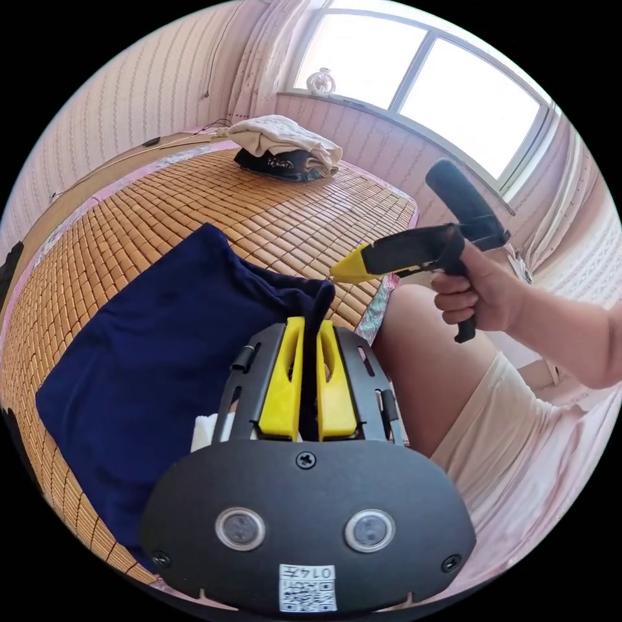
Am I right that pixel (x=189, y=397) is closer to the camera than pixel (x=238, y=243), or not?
Yep
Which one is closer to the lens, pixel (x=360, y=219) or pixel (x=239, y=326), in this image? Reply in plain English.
Pixel (x=239, y=326) is closer.
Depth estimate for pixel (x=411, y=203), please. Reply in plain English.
Roughly 69.0 cm from the viewpoint.
